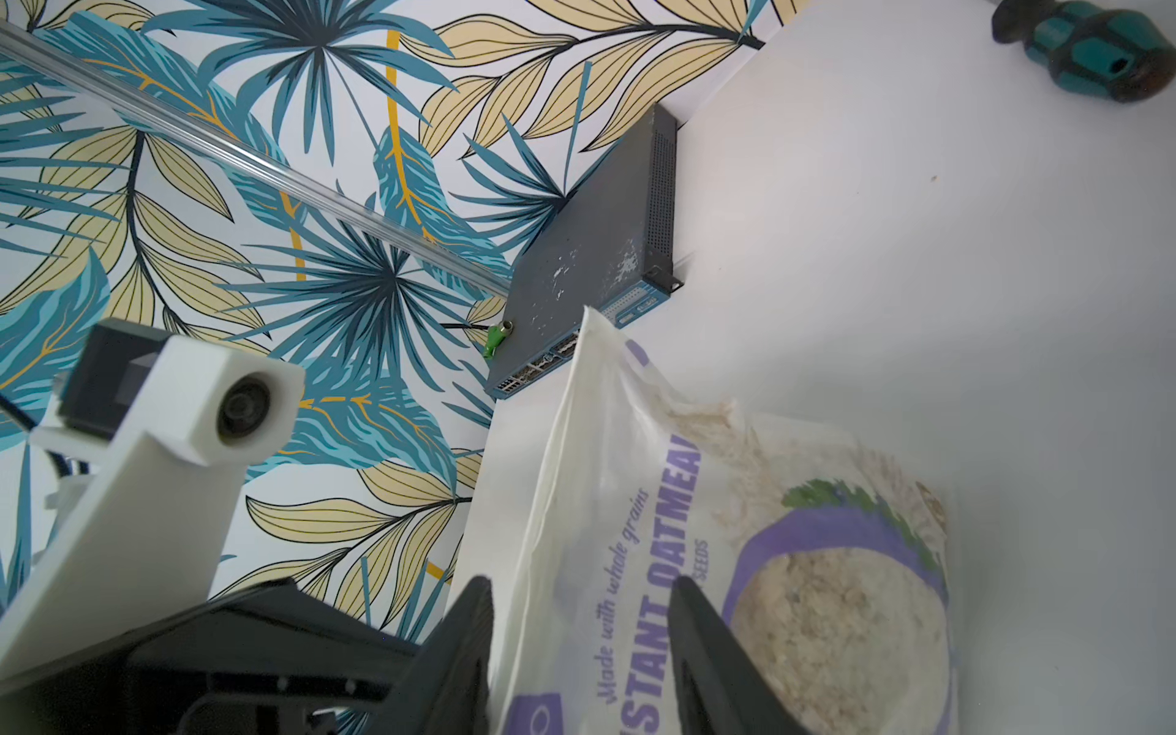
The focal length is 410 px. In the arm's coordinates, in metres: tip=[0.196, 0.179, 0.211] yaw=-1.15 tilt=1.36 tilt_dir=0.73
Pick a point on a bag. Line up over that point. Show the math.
Bag: pixel (757, 503)
Going straight down, the gripper lands at: (793, 642)
Gap right in the picture ~ 0.010 m (measured parallel to the ground, though from here the point appears left of the landing spot)
Gap up in the picture ~ 0.034 m
Picture right, in the arm's axes = (cos(yaw), sin(yaw)) = (cos(-1.15), sin(-1.15)) = (0.408, -0.913)
Picture up, in the arm's axes = (-sin(yaw), cos(yaw)) = (0.913, 0.408)
Move = gap right * picture right + gap up * picture up = 0.010 * (0.408, -0.913) + 0.034 * (0.913, 0.408) = (0.035, 0.005) m
New position = tip + move = (0.196, 0.179) + (0.035, 0.005) = (0.231, 0.184) m
Distance to move = sqrt(0.035**2 + 0.005**2) = 0.035 m
Lined up before the move (within 0.02 m)? 0.035 >= 0.02, so no
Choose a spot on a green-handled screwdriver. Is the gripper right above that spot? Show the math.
Green-handled screwdriver: pixel (1067, 41)
Going straight down, the gripper lands at: (793, 642)
Gap right in the picture ~ 0.178 m
Gap up in the picture ~ 0.219 m
Picture right, in the arm's axes = (cos(yaw), sin(yaw)) = (cos(-1.15), sin(-1.15)) = (0.408, -0.913)
Picture up, in the arm's axes = (-sin(yaw), cos(yaw)) = (0.913, 0.408)
Move = gap right * picture right + gap up * picture up = 0.178 * (0.408, -0.913) + 0.219 * (0.913, 0.408) = (0.273, -0.073) m
New position = tip + move = (0.196, 0.179) + (0.273, -0.073) = (0.469, 0.106) m
Distance to move = sqrt(0.273**2 + (-0.073)**2) = 0.283 m
Lined up (within 0.02 m)? 0.283 >= 0.02, so no
